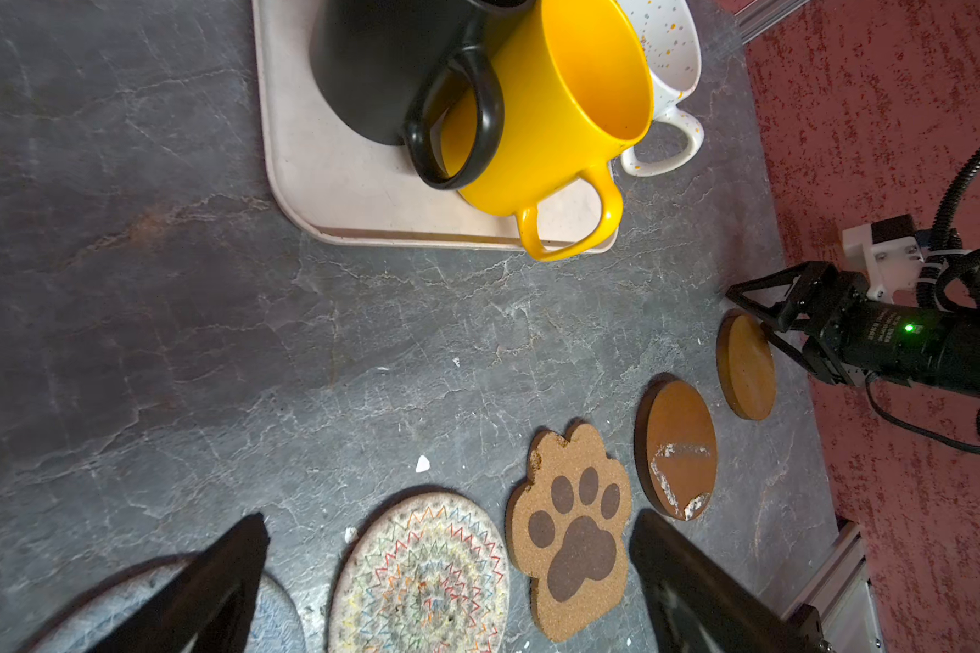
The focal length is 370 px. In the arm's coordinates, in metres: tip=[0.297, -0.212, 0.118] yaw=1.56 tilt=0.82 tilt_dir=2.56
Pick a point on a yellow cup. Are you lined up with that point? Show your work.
Yellow cup: at (564, 107)
Going straight down, the gripper lands at: (334, 468)
Offset right in the picture ≈ 0.064 m
Offset up in the picture ≈ 0.149 m
Picture right, in the arm's axes = (cos(yaw), sin(yaw)) = (cos(1.56), sin(1.56)) = (0.011, 1.000)
Picture up, in the arm's axes = (-sin(yaw), cos(yaw)) = (-1.000, 0.011)
Move = offset right × picture right + offset up × picture up = 0.064 × (0.011, 1.000) + 0.149 × (-1.000, 0.011) = (-0.148, 0.066) m
New position = tip + move = (0.297, -0.212) + (-0.148, 0.066) = (0.149, -0.146) m
Distance to move = √((-0.148)² + 0.066²) = 0.162 m
Lined up (within 0.02 m)? 0.162 ≥ 0.02, so no
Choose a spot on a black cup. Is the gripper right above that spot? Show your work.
Black cup: at (392, 45)
Going straight down, the gripper lands at: (334, 468)
Offset right in the picture ≈ -0.003 m
Offset up in the picture ≈ 0.173 m
Picture right, in the arm's axes = (cos(yaw), sin(yaw)) = (cos(1.56), sin(1.56)) = (0.011, 1.000)
Picture up, in the arm's axes = (-sin(yaw), cos(yaw)) = (-1.000, 0.011)
Move = offset right × picture right + offset up × picture up = -0.003 × (0.011, 1.000) + 0.173 × (-1.000, 0.011) = (-0.173, -0.001) m
New position = tip + move = (0.297, -0.212) + (-0.173, -0.001) = (0.124, -0.213) m
Distance to move = √((-0.173)² + (-0.001)²) = 0.173 m
Lined up (within 0.02 m)? 0.173 ≥ 0.02, so no
